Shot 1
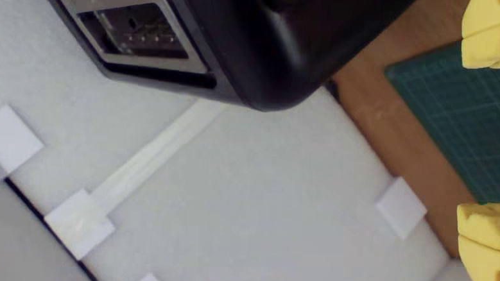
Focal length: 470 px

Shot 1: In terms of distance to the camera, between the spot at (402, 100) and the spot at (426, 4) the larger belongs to the spot at (402, 100).
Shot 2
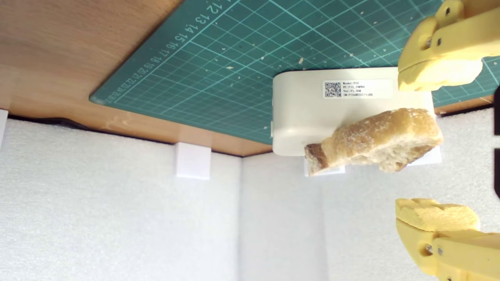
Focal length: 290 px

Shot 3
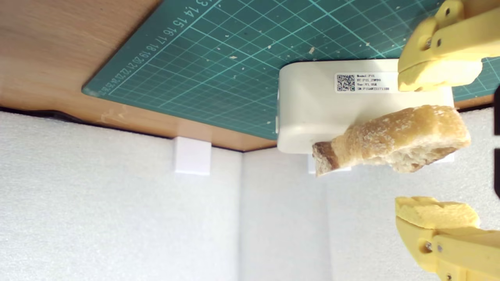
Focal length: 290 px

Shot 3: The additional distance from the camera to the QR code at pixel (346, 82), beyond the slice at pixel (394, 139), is 5.1 cm.
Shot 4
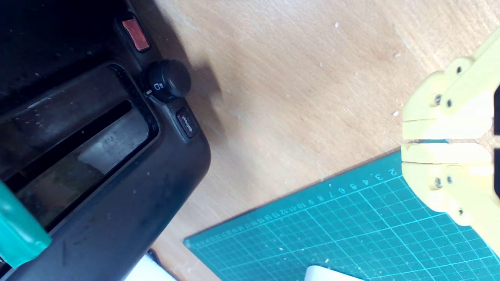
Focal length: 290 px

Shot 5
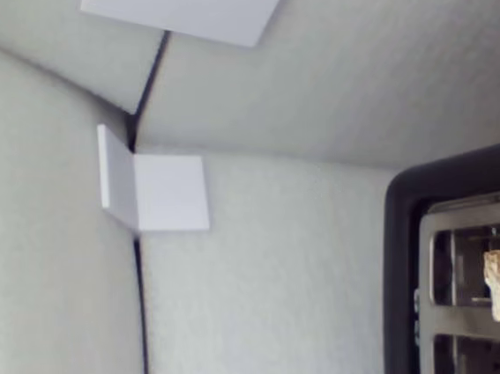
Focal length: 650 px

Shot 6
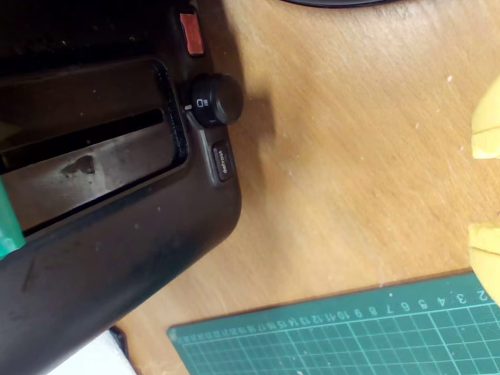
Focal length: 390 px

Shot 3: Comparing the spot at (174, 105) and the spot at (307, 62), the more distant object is the spot at (174, 105).
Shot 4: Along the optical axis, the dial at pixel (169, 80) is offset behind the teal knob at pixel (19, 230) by 11.4 cm.
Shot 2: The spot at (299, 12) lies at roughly 19.8 cm from the camera.
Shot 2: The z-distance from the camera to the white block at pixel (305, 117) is 25.5 cm.
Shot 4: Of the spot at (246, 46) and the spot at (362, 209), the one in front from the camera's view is the spot at (246, 46).
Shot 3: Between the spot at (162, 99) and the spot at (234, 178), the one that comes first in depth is the spot at (162, 99).
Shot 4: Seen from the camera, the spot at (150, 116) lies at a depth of 25.8 cm.
